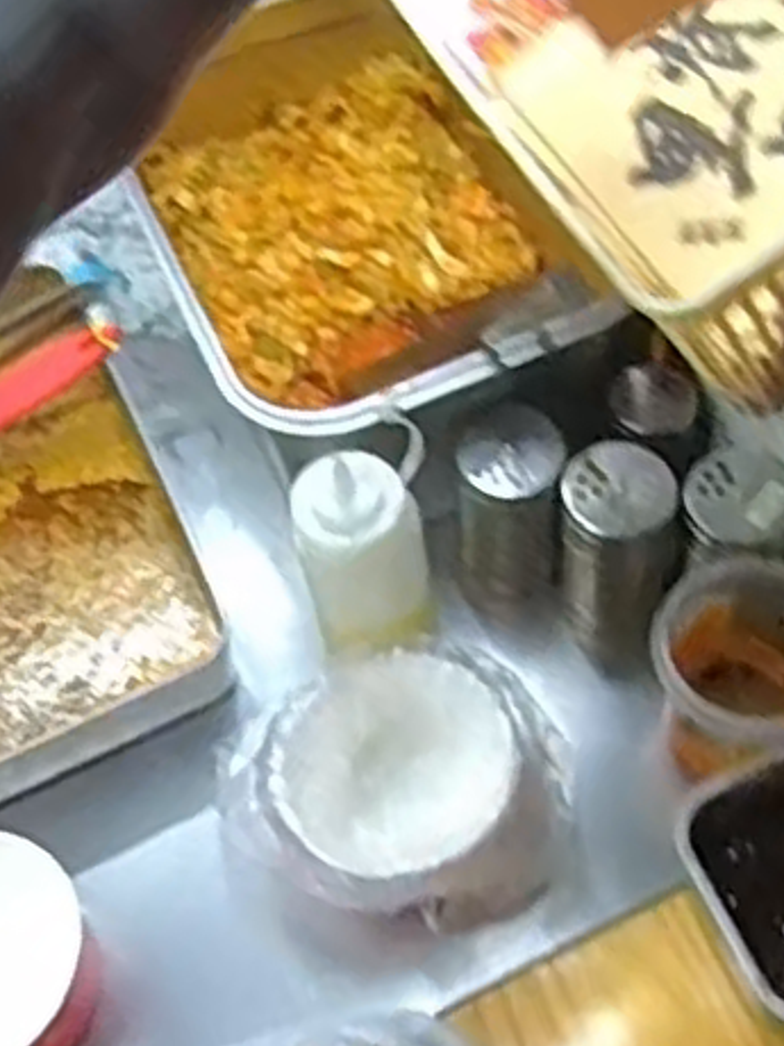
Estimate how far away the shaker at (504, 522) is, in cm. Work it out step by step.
Endpoints: (516, 401), (495, 614)
Actual size ≈ 12.5 cm
Size in pixels = sqrt((516 - 495)^2 + (614 - 401)^2) = 214 px
Focal length ≈ 1330 px
Distance = focal length * actual size / size in pixels = 1330 * 12.5 / 214 = 77.7 cm
